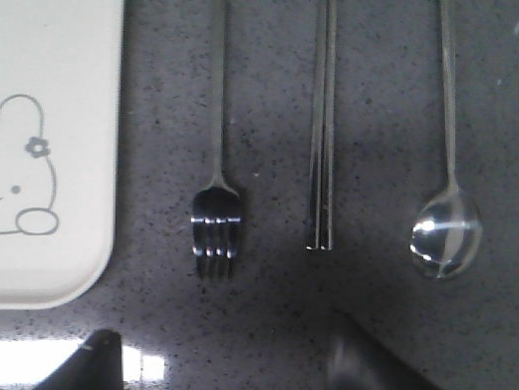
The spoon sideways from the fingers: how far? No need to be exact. The sideways correction needed to align the end effector with the spoon is 0.11 m to the right.
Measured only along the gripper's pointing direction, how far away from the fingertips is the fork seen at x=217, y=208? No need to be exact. To be level with the fork seen at x=217, y=208, the gripper must still advance 0.14 m.
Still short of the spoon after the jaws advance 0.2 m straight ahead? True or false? False
